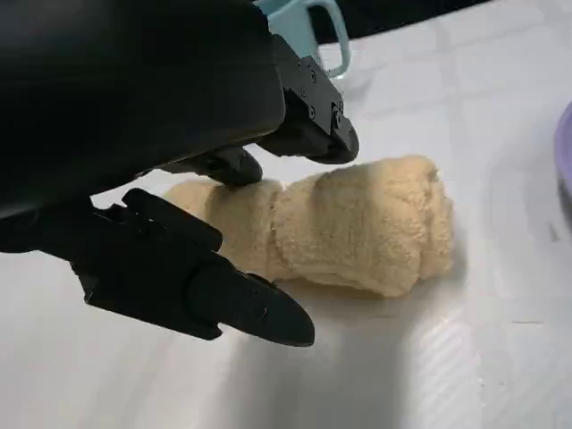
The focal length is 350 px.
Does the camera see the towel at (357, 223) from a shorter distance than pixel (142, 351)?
yes
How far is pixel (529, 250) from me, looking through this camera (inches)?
roughly 6.7 in
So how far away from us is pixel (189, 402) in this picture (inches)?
roughly 7.3 in
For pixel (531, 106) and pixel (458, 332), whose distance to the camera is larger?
pixel (531, 106)
